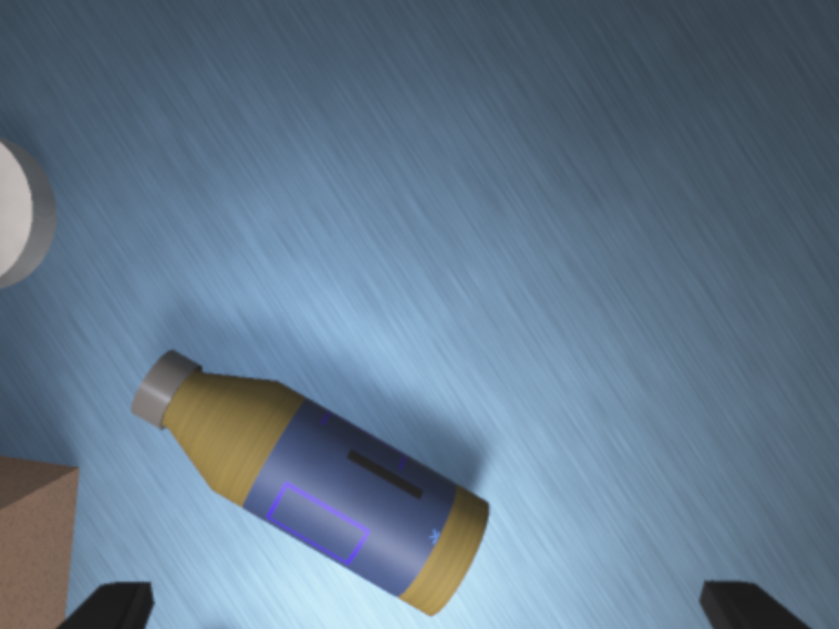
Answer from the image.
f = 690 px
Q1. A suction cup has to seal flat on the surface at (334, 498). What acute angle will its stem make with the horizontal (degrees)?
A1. 81

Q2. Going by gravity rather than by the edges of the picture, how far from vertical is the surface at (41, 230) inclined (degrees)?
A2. 0

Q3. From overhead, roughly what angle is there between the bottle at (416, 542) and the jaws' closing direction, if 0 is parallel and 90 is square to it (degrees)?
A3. 30

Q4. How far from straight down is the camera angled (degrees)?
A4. 3

